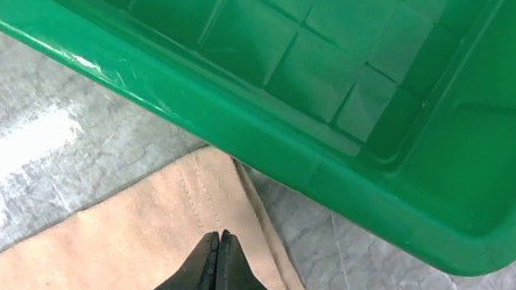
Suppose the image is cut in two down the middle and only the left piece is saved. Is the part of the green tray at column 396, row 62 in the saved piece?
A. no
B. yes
A
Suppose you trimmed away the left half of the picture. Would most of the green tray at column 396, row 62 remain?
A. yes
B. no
A
